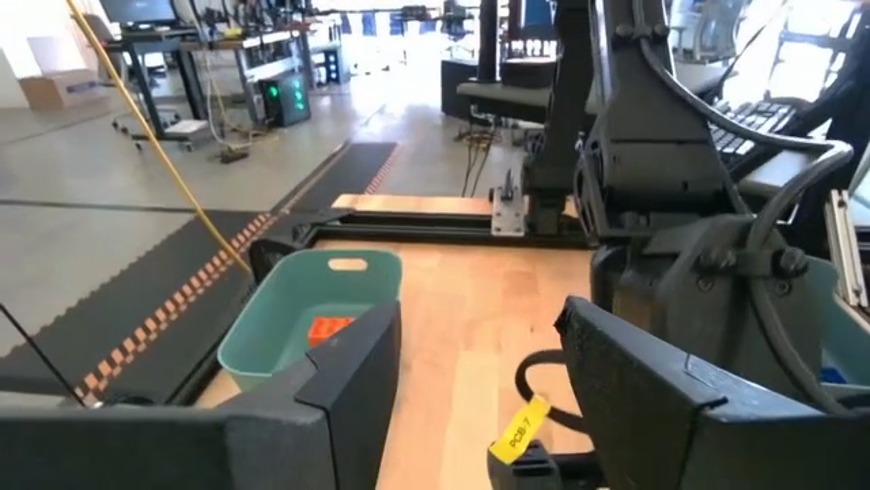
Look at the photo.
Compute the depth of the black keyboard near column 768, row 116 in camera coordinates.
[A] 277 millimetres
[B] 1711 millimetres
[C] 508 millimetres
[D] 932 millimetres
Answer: D
